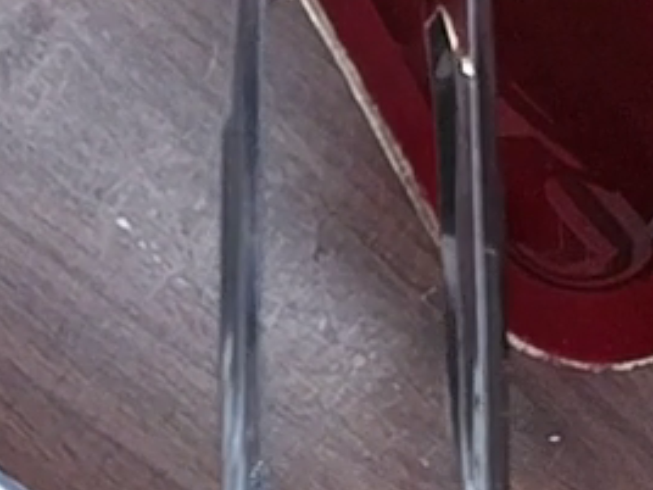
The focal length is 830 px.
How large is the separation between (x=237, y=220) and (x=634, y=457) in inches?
3.91

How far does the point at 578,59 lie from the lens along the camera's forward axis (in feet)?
0.476

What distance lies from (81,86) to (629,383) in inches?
5.00

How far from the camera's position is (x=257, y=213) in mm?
160

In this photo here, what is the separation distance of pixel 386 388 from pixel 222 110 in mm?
65

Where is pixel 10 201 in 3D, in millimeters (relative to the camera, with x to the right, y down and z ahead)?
(-66, -9, 164)

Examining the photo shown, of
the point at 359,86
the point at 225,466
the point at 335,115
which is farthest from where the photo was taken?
the point at 225,466

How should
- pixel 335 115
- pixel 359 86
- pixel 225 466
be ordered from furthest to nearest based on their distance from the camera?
1. pixel 225 466
2. pixel 335 115
3. pixel 359 86

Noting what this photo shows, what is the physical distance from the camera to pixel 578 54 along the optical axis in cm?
14.5

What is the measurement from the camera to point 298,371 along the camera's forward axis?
170mm

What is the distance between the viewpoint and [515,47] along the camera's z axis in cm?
14.5

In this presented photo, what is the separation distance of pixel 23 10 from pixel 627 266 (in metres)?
0.129

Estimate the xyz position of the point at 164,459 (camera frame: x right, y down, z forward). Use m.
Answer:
(-0.036, 0.048, 0.179)

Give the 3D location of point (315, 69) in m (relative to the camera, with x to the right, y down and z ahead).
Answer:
(-0.002, -0.032, 0.151)

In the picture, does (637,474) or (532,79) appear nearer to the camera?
(532,79)

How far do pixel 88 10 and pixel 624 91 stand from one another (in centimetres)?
10.3

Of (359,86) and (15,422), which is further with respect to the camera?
(15,422)

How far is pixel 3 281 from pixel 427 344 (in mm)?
91

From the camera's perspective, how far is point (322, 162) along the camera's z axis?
0.156 metres

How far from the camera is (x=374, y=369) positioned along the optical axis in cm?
16.8

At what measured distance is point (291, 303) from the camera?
16.5 centimetres

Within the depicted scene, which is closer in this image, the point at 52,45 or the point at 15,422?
the point at 52,45

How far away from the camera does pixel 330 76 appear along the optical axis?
0.151 metres
